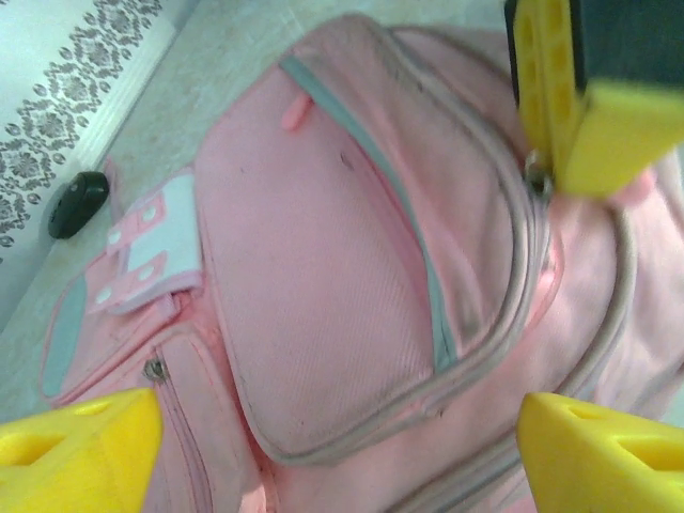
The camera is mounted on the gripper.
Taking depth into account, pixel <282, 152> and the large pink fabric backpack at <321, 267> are 8.2 cm apart.
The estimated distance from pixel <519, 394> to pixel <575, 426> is 7.5 cm.
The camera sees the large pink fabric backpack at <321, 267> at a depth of 19.2 cm.
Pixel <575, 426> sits 7.4 cm from the camera.
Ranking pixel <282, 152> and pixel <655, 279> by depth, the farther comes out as pixel <282, 152>.
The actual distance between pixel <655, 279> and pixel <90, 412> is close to 17.2 cm.
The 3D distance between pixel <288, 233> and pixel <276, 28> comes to 41.9 cm.
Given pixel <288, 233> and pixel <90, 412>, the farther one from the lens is pixel <288, 233>.
